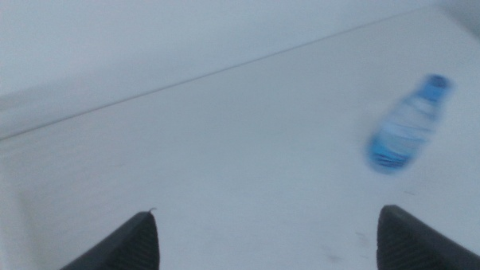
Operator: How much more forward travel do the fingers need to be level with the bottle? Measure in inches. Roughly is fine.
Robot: 13
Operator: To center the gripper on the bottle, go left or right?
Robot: right
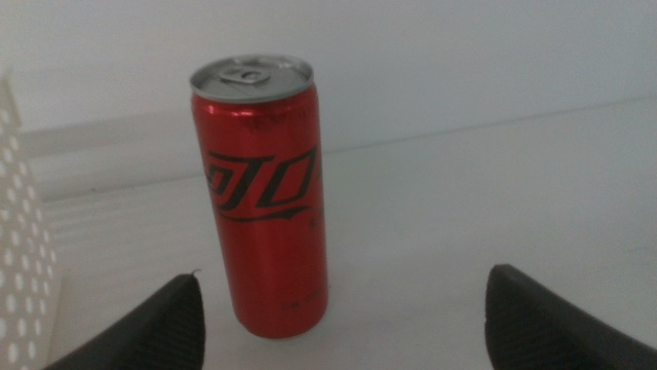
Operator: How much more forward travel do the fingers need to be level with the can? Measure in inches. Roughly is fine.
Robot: 3
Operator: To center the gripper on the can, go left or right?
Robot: left
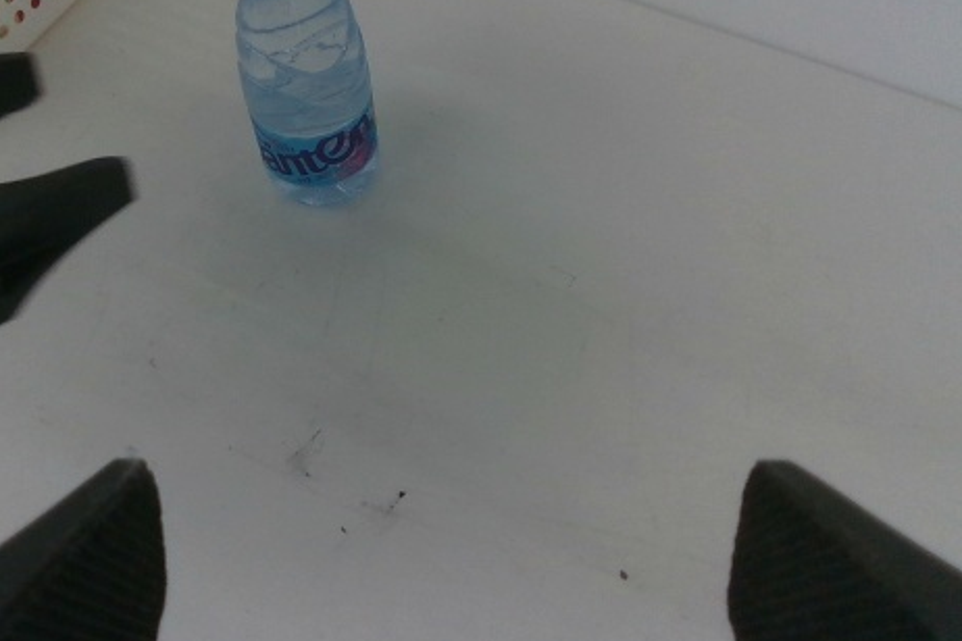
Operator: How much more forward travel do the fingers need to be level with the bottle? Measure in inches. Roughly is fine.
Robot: 14
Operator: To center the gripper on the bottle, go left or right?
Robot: left
